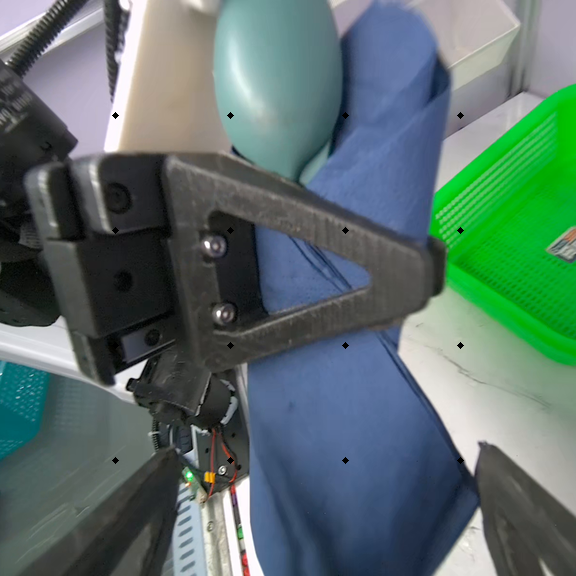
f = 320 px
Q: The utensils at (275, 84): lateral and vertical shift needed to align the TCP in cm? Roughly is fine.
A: 1 centimeter left, 9 centimeters up.
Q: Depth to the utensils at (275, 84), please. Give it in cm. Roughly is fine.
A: ~9 centimeters.
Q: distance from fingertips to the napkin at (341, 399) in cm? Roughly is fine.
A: ~2 centimeters.
